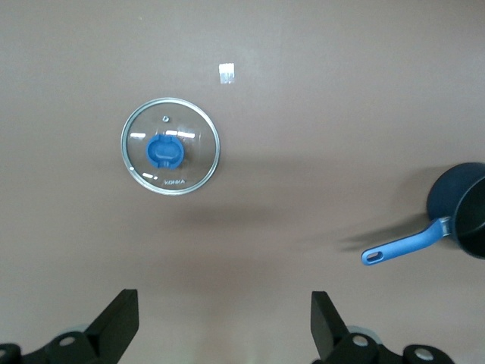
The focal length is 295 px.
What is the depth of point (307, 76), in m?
0.50
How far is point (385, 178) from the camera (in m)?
0.56
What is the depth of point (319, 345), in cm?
13.2
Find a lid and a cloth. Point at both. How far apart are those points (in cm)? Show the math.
Lid: at (170, 146), depth ≈ 47.3 cm
Cloth: at (225, 74), depth ≈ 49.7 cm
Gap in the image plane ≈ 15.3 cm
Depth gap = 49.7 - 47.3 = 2.4 cm
Straight-line distance = √(gap in the image plane² + depth gap²) = √(15.3² + 2.4²) = 15.5 cm
